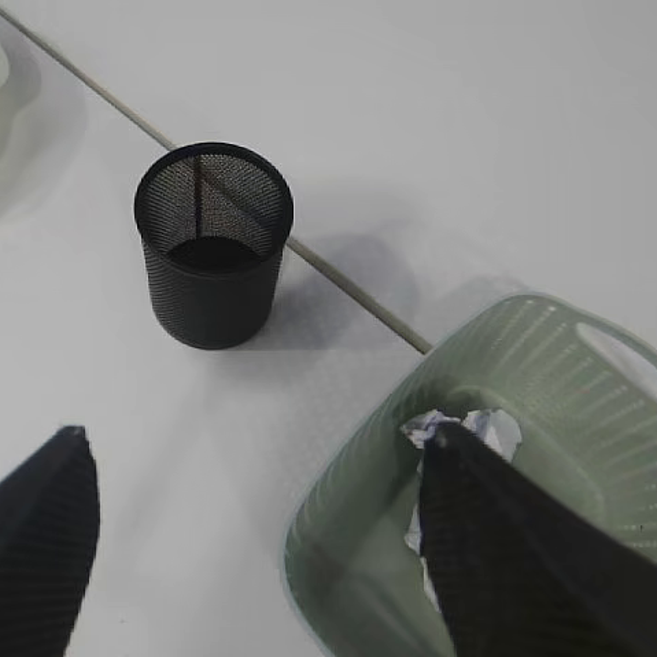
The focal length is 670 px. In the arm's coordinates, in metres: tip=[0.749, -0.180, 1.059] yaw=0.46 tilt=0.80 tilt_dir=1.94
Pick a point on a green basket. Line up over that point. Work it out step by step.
Green basket: at (604, 447)
Where the gripper would land: (208, 522)
Gap right in the image ~ 0.225 m
Gap up in the image ~ 0.037 m
Image right, in the arm's axes = (cos(yaw), sin(yaw)) = (cos(0.46), sin(0.46)) = (0.896, 0.444)
Image up, in the arm's axes = (-sin(yaw), cos(yaw)) = (-0.444, 0.896)
Move = gap right * image right + gap up * image up = 0.225 * (0.896, 0.444) + 0.037 * (-0.444, 0.896) = (0.185, 0.133) m
Goal = tip + move = (0.749, -0.180) + (0.185, 0.133) = (0.934, -0.047) m
Distance to move = sqrt(0.185**2 + 0.133**2) = 0.228 m
Lined up before moving (within 0.02 m)? 0.228 >= 0.02, so no
